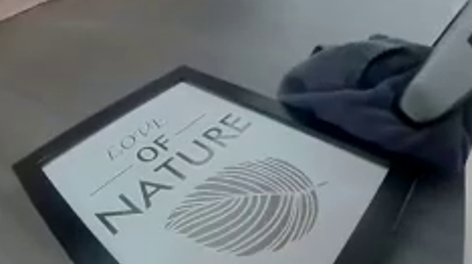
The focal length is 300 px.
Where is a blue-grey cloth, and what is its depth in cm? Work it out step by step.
Pixel: (349, 87)
Edge pixels: (364, 144), (407, 42)
Size in pixels = sqrt((407 - 364)**2 + (144 - 42)**2) = 111 px
Physical size ~ 6.3 cm
Distance from the camera = focal length * physical size / size in pixels = 300 * 6.3 / 111 = 17.0 cm
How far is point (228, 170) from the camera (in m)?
0.169
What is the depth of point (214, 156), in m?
0.178
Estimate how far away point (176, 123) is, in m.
0.202
